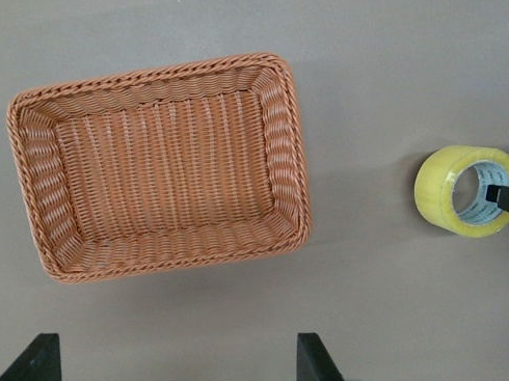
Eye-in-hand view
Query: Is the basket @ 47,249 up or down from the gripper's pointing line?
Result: Move down.
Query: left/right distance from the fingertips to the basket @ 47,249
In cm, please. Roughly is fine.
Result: 19 centimetres to the left, approximately.
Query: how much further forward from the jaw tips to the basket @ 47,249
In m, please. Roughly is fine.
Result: It's 0.33 metres.
